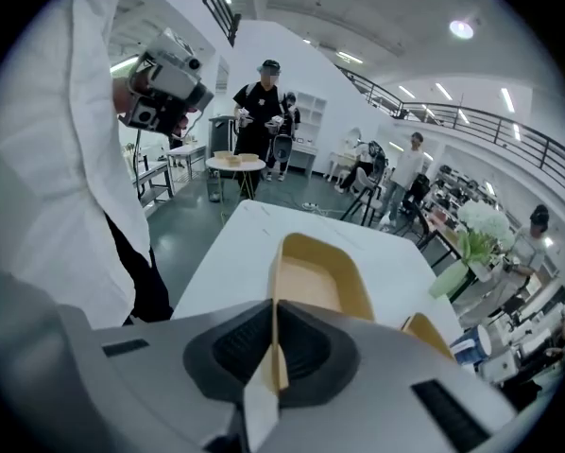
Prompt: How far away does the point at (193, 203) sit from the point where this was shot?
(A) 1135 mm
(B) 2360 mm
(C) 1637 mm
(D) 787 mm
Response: (C)

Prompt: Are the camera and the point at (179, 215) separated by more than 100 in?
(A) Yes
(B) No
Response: (B)

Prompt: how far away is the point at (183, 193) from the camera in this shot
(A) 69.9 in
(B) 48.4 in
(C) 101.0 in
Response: (A)

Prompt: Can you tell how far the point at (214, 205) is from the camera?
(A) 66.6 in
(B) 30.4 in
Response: (A)

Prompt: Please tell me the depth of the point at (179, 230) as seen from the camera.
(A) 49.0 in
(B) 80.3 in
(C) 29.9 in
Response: (A)

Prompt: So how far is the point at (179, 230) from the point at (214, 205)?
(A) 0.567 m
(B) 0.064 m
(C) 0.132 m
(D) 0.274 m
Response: (A)

